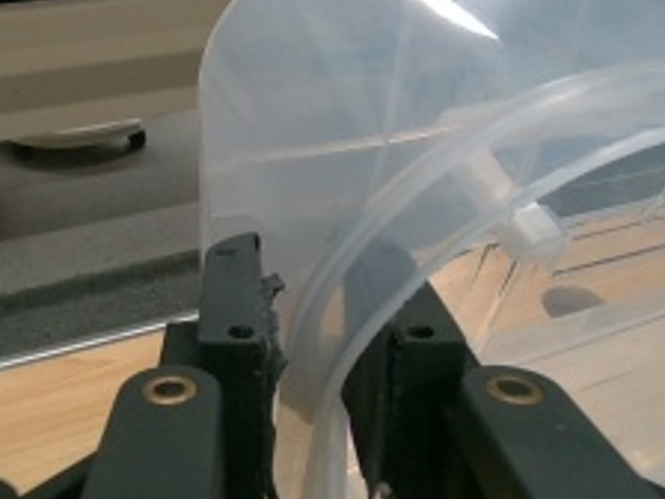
estimated depth of the surface at [461, 399]: 79 millimetres
camera distance the surface at [46, 158] minus the surface at [10, 46]: 619 millimetres
which farther the surface at [233, 378] or the surface at [149, 197]: The surface at [149, 197]
the surface at [155, 313] camera distance: 1293 millimetres
depth of the surface at [476, 429]: 75 millimetres
point-to-point distance the surface at [233, 378]–the surface at [149, 197]: 1618 millimetres
